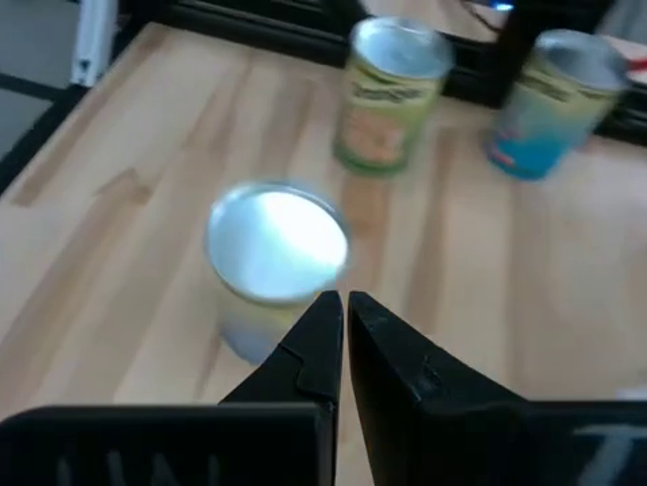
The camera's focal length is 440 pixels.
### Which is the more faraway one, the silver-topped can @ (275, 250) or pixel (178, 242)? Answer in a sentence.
Pixel (178, 242) is farther.

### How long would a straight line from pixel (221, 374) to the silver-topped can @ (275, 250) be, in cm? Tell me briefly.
Around 10.6 centimeters.

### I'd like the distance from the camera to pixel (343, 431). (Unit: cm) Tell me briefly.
Somewhere near 25.3 centimeters.

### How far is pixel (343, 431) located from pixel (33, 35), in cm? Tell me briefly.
Just about 187.7 centimeters.

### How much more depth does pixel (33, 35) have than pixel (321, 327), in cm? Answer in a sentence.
My estimate is 146.2 centimeters.

